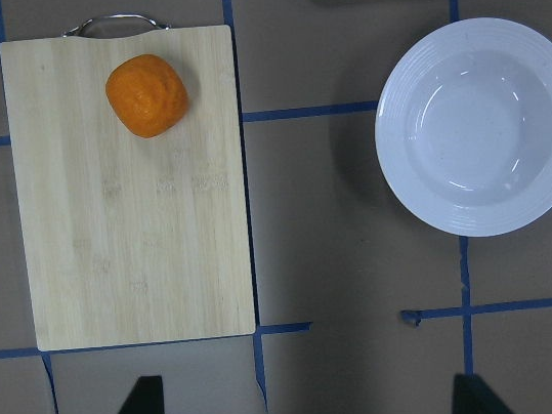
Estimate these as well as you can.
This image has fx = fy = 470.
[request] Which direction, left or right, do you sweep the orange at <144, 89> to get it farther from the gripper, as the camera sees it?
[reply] left
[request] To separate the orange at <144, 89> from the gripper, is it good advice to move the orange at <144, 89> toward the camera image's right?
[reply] no
